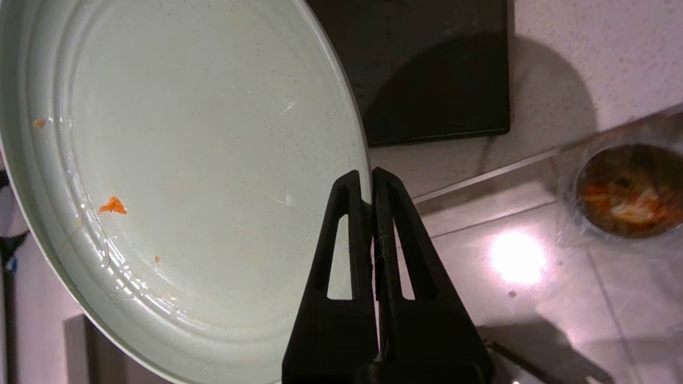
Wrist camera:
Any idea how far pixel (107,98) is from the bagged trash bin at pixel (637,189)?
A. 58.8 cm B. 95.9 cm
B. 95.9 cm
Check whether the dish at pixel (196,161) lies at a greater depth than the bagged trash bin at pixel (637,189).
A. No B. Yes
A. No
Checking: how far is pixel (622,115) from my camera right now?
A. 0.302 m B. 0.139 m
A. 0.302 m
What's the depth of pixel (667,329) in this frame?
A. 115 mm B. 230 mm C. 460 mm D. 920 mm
D. 920 mm
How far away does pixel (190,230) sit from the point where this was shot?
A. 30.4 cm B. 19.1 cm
B. 19.1 cm
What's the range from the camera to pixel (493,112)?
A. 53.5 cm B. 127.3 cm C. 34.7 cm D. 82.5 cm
C. 34.7 cm
